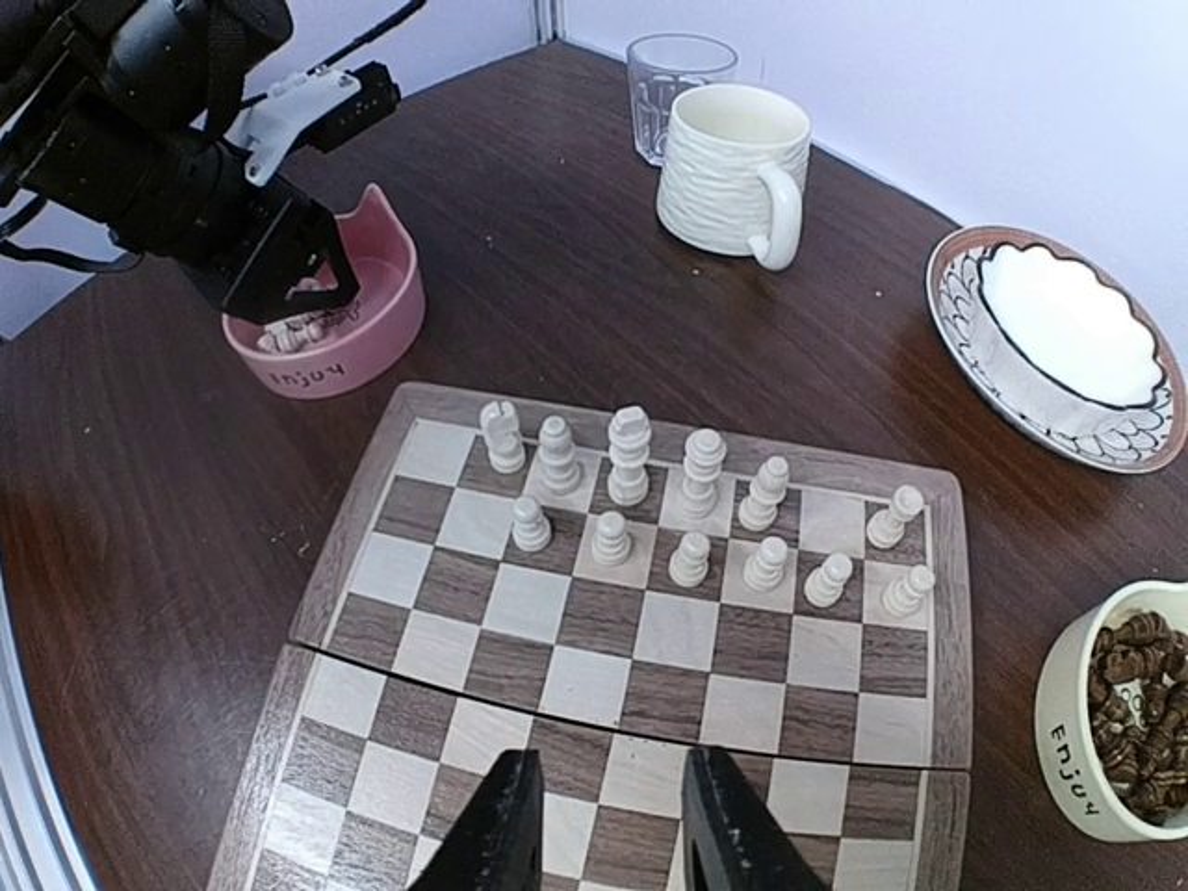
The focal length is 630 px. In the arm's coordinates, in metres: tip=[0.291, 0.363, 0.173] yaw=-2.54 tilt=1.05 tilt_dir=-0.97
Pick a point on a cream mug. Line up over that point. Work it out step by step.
Cream mug: pixel (736, 149)
Where the gripper would land: (620, 812)
Gap right in the image ≈ 0.077 m
Gap up in the image ≈ 0.324 m
Image right, in the arm's axes = (cos(yaw), sin(yaw)) = (cos(-2.54), sin(-2.54)) = (-0.824, -0.566)
Image up, in the arm's axes = (-sin(yaw), cos(yaw)) = (0.566, -0.824)
Move = gap right × image right + gap up × image up = 0.077 × (-0.824, -0.566) + 0.324 × (0.566, -0.824) = (0.120, -0.311) m
Goal = tip + move = (0.291, 0.363) + (0.120, -0.311) = (0.411, 0.052) m
Length of the move = √(0.120² + (-0.311)²) = 0.333 m
Lined up already (within 0.02 m)? 0.333 ≥ 0.02, so no
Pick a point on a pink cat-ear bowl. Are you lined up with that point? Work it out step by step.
Pink cat-ear bowl: pixel (374, 333)
Where the gripper would land: (620, 812)
Gap right in the image ≈ -0.127 m
Gap up in the image ≈ 0.228 m
Image right, in the arm's axes = (cos(yaw), sin(yaw)) = (cos(-2.54), sin(-2.54)) = (-0.824, -0.566)
Image up, in the arm's axes = (-sin(yaw), cos(yaw)) = (0.566, -0.824)
Move = gap right × image right + gap up × image up = -0.127 × (-0.824, -0.566) + 0.228 × (0.566, -0.824) = (0.234, -0.116) m
Goal = tip + move = (0.291, 0.363) + (0.234, -0.116) = (0.525, 0.247) m
Length of the move = √(0.234² + (-0.116)²) = 0.261 m
Lined up (within 0.02 m)? 0.261 ≥ 0.02, so no
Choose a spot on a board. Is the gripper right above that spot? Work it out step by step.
Board: pixel (422, 594)
Where the gripper would land: (620, 812)
Gap right in the image ≈ -0.081 m
Gap up in the image ≈ 0.086 m
Image right, in the arm's axes = (cos(yaw), sin(yaw)) = (cos(-2.54), sin(-2.54)) = (-0.824, -0.566)
Image up, in the arm's axes = (-sin(yaw), cos(yaw)) = (0.566, -0.824)
Move = gap right × image right + gap up × image up = -0.081 × (-0.824, -0.566) + 0.086 × (0.566, -0.824) = (0.115, -0.025) m
Goal = tip + move = (0.291, 0.363) + (0.115, -0.025) = (0.406, 0.338) m
Length of the move = √(0.115² + (-0.025)²) = 0.118 m
Lined up (within 0.02 m)? 0.118 ≥ 0.02, so no
